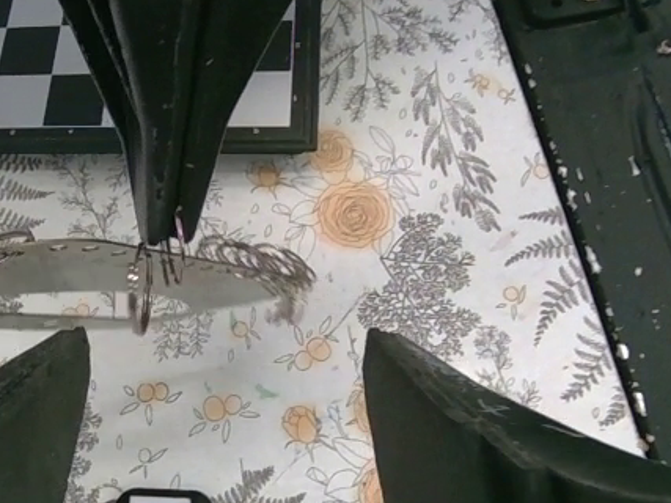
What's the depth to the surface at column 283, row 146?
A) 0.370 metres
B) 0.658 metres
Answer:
A)
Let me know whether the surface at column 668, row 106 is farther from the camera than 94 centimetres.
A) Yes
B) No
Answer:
B)
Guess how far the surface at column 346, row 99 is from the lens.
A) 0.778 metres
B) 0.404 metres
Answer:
B)
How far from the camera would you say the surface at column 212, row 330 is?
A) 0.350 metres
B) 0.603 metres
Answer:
A)
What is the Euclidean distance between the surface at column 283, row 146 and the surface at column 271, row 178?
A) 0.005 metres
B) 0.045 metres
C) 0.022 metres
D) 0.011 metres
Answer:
C)
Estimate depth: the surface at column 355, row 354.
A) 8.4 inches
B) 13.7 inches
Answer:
B)
